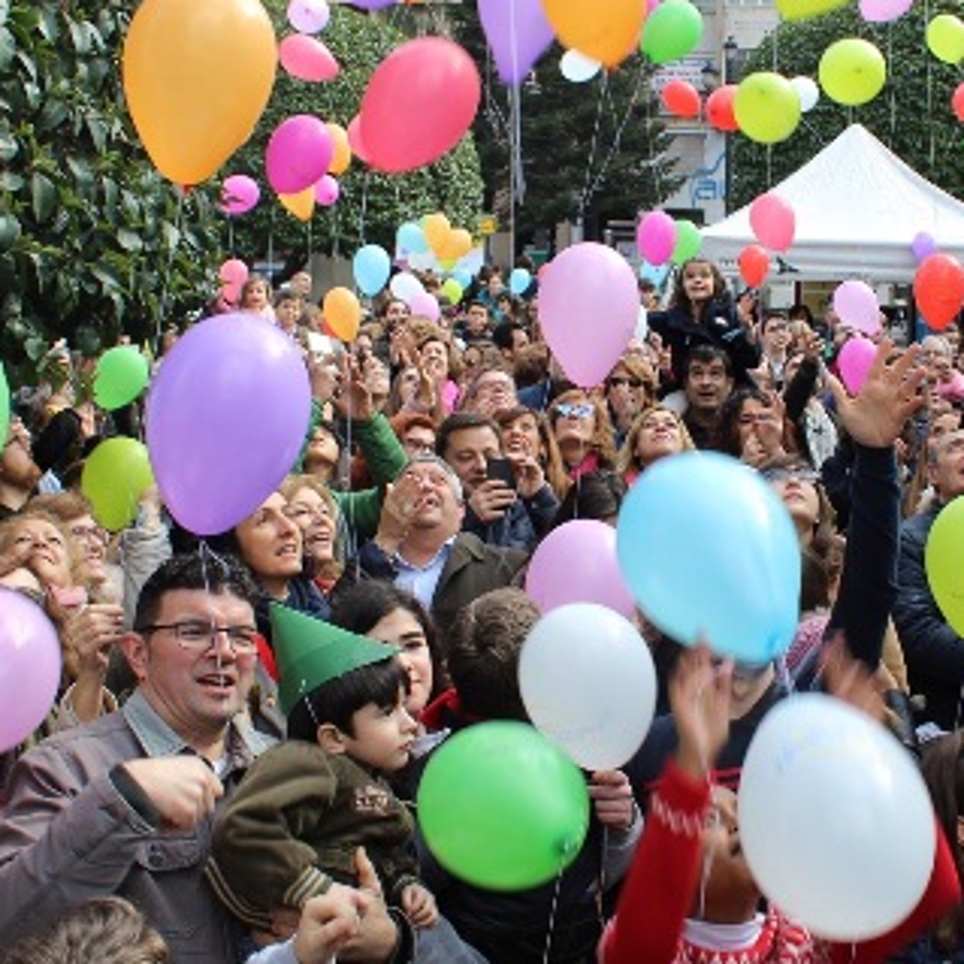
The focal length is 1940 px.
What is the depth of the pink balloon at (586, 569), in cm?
428.5
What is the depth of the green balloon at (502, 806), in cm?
313.7
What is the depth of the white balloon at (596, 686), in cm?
327.1
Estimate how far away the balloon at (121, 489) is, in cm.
553.1
